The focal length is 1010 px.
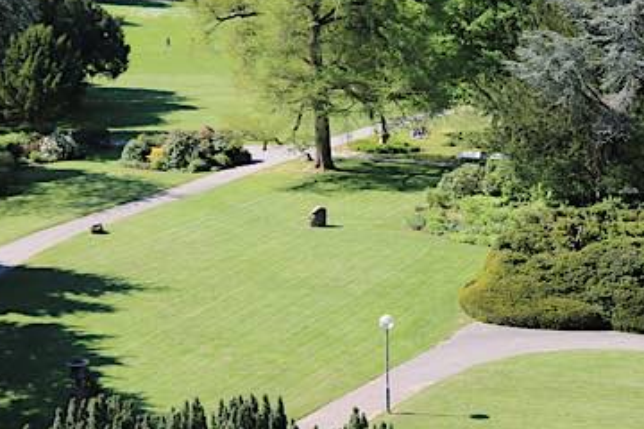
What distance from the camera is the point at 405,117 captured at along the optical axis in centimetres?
5755

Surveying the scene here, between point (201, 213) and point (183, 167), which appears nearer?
point (201, 213)

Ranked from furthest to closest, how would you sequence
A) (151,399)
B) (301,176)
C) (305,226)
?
(301,176)
(305,226)
(151,399)

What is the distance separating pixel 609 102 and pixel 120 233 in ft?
59.3

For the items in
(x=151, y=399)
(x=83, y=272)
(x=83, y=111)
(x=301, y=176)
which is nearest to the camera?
(x=151, y=399)

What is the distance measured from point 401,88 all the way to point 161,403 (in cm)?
3026

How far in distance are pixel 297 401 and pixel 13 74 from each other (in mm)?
37923

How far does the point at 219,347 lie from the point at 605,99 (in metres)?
18.3

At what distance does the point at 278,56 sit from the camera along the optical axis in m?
46.2

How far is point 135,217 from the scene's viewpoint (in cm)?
3978

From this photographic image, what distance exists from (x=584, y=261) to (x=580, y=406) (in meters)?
7.31

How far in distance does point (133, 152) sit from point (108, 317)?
2401 centimetres

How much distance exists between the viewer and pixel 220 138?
167 feet

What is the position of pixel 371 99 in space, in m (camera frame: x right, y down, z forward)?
(2.29, -5.36, 47.06)

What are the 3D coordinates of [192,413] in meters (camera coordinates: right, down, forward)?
(-1.22, 1.91, 10.13)

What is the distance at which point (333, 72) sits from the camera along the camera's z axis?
45.9 meters

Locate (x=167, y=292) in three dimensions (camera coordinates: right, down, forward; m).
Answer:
(-4.30, 2.18, 29.68)

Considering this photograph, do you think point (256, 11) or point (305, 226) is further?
point (256, 11)

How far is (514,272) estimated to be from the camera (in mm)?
27240

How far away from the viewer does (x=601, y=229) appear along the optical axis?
27.9 meters

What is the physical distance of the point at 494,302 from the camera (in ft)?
87.9

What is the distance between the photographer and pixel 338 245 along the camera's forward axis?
34796mm
